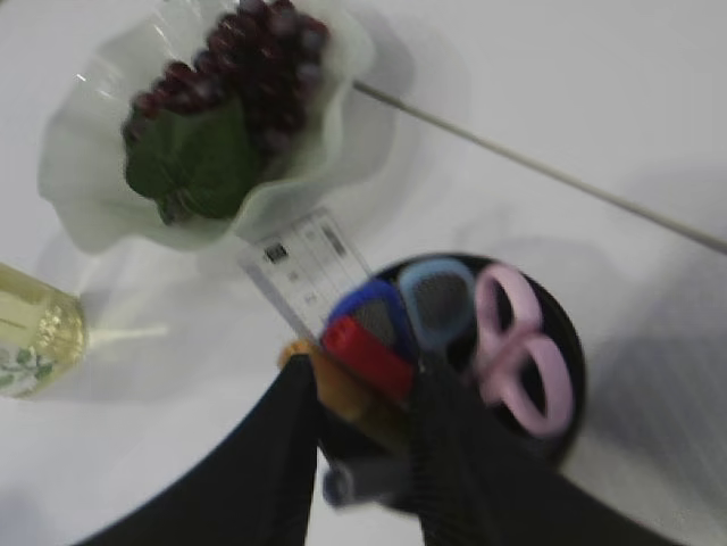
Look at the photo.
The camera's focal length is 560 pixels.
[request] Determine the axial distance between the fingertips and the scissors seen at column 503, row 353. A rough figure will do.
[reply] 4 cm
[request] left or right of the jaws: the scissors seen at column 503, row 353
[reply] right
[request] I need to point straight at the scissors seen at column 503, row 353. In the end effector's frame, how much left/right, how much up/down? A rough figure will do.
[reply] right: 4 cm / down: 2 cm
